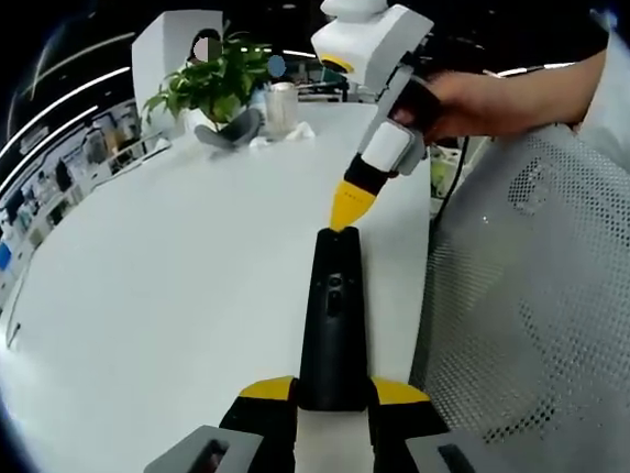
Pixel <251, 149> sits 0.497 m from the camera.
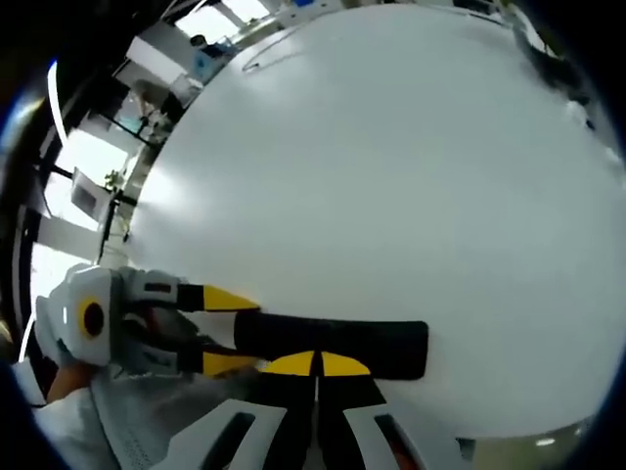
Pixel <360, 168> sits 0.165 m from the camera.
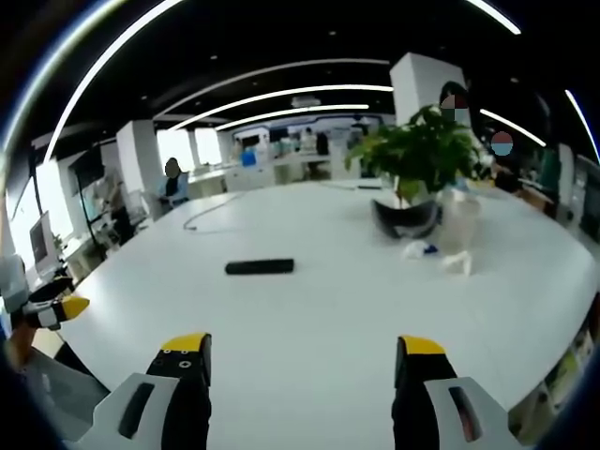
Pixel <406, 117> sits 2.304 m from the camera.
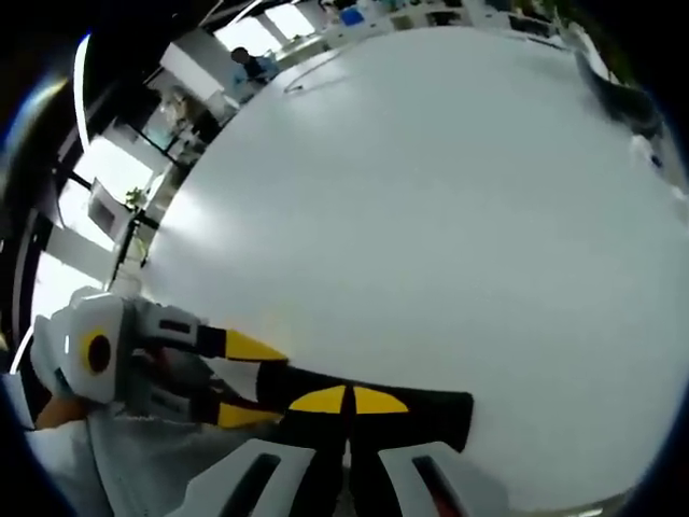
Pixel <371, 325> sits 0.150 m from the camera.
